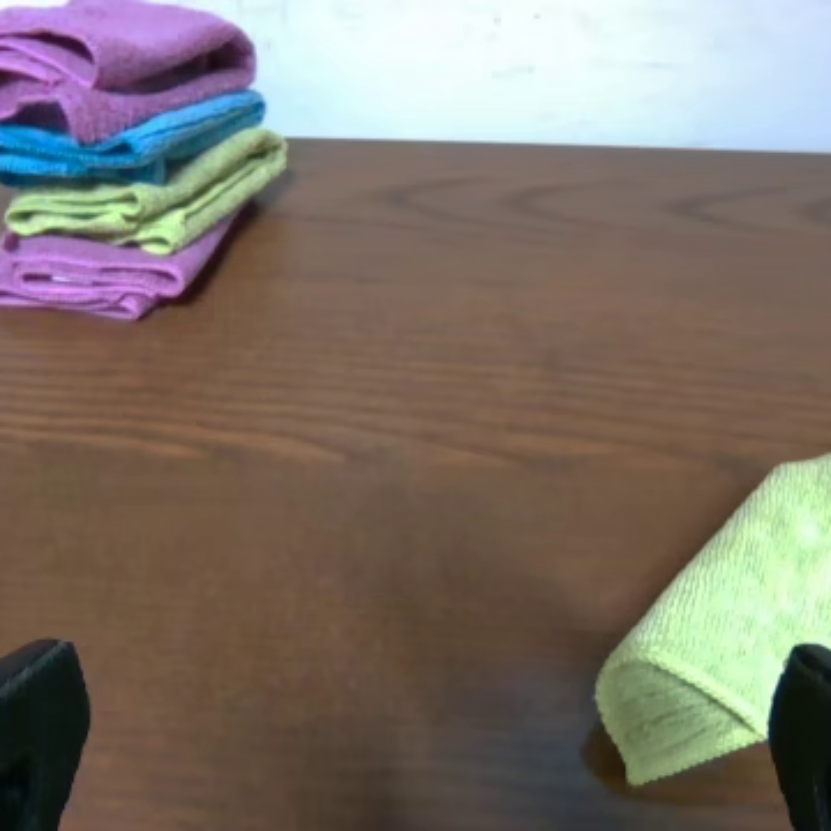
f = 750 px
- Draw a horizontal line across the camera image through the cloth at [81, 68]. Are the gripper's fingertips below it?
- Yes.
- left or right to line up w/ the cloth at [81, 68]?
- Left.
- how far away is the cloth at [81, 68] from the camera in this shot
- ~363 millimetres.
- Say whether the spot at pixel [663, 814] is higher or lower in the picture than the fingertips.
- Lower.
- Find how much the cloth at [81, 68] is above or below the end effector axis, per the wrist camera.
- 65 millimetres up.
